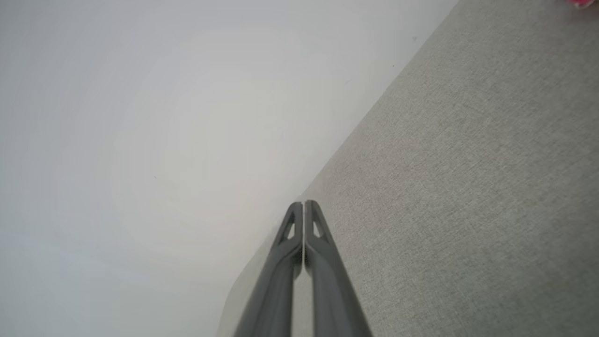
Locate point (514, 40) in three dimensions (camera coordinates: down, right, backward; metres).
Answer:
(-0.112, 0.189, -0.193)

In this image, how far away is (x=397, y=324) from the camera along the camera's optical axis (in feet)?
0.585

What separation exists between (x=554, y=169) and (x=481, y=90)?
100 mm

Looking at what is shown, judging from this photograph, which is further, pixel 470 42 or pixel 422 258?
pixel 470 42

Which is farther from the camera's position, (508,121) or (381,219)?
(381,219)

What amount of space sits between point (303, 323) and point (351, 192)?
17.2 centimetres

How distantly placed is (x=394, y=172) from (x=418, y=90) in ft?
0.380

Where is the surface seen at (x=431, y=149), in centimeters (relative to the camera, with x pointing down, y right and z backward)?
(-1.8, 12.8, -22.1)

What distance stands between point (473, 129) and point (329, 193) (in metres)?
0.212

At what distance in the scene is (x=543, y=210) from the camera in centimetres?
12.9

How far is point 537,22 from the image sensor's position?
0.593 feet

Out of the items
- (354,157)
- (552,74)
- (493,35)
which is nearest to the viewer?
(552,74)

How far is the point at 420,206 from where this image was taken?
8.00 inches

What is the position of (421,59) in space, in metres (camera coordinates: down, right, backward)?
(-0.152, 0.171, -0.317)

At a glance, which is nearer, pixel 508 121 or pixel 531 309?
pixel 531 309

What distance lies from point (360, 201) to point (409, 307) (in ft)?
0.411

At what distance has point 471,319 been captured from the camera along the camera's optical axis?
0.459 feet

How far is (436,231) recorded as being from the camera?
181mm

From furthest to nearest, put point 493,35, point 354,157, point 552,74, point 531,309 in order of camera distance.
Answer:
1. point 354,157
2. point 493,35
3. point 552,74
4. point 531,309

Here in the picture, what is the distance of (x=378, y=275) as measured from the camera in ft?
0.691

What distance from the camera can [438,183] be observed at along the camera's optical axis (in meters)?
0.197

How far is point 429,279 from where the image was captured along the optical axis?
0.562 ft

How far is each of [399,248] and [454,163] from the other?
0.285 ft
